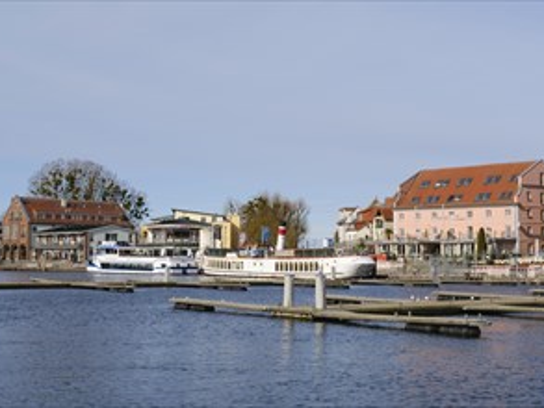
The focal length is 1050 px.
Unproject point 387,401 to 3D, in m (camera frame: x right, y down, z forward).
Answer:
(2.92, 5.01, 26.58)

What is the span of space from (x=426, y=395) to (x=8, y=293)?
57.0 meters

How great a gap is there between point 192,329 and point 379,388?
764 inches

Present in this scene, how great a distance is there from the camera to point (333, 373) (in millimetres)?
31542

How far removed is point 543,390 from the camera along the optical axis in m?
27.9

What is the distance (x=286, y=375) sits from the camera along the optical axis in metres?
31.3

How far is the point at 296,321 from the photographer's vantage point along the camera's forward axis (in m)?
49.1

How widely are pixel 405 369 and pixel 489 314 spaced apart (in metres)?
24.7

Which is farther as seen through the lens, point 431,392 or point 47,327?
point 47,327

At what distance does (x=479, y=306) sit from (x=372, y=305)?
18.3ft

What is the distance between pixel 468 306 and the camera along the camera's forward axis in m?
52.0

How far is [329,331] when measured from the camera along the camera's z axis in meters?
44.7

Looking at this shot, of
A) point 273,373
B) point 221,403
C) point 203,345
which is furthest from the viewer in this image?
point 203,345

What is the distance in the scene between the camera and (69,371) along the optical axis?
32941 mm

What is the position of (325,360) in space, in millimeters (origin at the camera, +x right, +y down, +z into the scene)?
(1776, 5164, 34679)

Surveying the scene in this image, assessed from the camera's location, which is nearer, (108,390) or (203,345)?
(108,390)

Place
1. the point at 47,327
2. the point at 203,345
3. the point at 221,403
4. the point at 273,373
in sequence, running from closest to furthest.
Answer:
1. the point at 221,403
2. the point at 273,373
3. the point at 203,345
4. the point at 47,327

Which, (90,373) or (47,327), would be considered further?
(47,327)

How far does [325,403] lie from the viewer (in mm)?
26282

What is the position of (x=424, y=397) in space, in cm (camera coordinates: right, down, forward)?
(391, 499, 2690)

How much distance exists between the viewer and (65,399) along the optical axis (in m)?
27.5

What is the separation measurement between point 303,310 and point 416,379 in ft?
63.5

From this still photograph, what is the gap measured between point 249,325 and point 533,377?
19.8 meters
